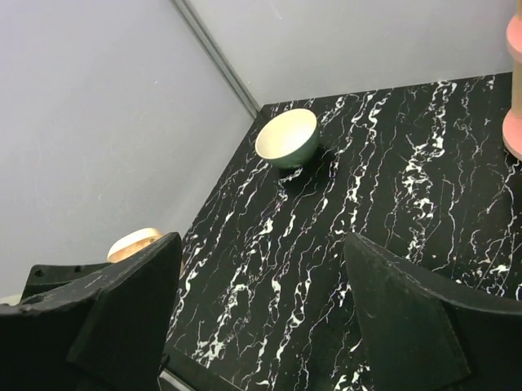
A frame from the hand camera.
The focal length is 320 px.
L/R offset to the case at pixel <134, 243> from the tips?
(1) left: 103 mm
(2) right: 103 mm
1

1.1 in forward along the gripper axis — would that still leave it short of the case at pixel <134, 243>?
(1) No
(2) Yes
2

